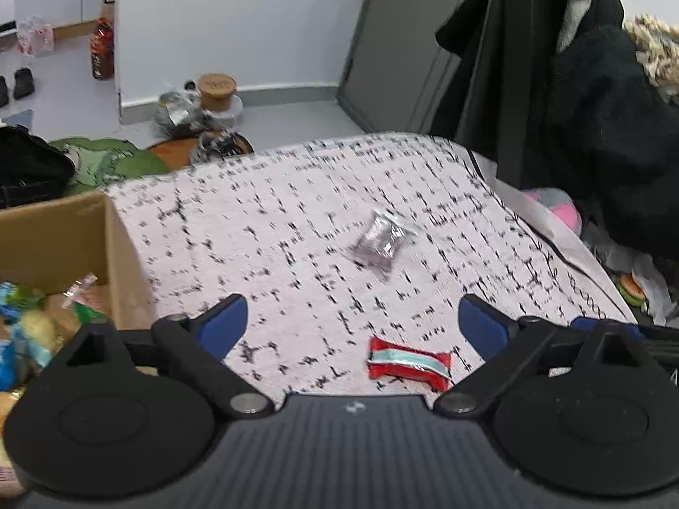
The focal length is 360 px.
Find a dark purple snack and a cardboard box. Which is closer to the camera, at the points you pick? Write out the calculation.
Dark purple snack: at (382, 242), depth ≈ 31.2 cm
Cardboard box: at (117, 248), depth ≈ 18.2 cm
Depths: 18.2 < 31.2
Closer to the camera: cardboard box
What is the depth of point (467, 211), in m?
0.40
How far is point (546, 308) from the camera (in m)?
0.32
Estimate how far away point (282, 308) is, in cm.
27.6
